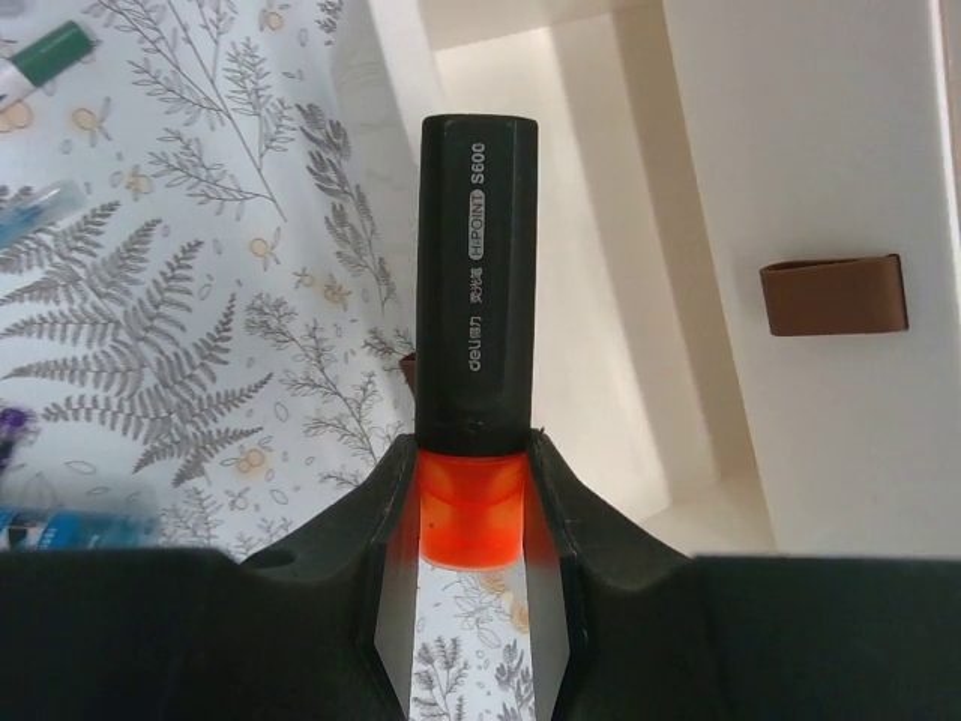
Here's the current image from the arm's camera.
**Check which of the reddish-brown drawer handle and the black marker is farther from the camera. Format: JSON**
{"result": "reddish-brown drawer handle"}

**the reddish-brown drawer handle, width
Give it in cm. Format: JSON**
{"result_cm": 2.0}

